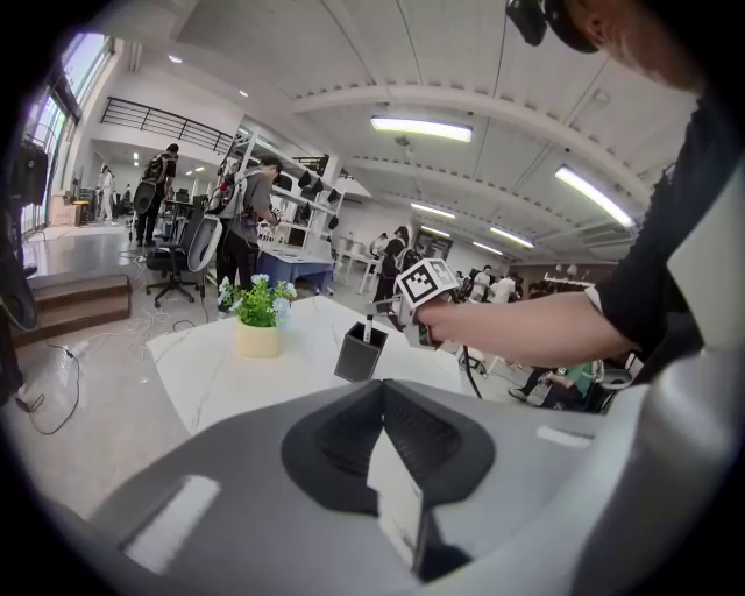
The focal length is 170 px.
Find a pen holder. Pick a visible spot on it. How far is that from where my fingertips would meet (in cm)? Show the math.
Where the fingertips would meet: pixel (386, 376), depth ≈ 11.0 cm
Pen holder: pixel (360, 354), depth ≈ 36.9 cm
Ahead = object depth − fingertip depth = 36.9 − 11.0 = 25.9 cm
Right of the fingertips ≈ -4.0 cm
Down from the fingertips ≈ 7.4 cm
Distance = √(ahead² + right² + down²) = √(25.9² + (-4.0)² + 7.4²) = 27.2 cm
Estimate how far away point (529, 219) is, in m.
2.939
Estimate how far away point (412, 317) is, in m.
0.304
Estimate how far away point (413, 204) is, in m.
4.275
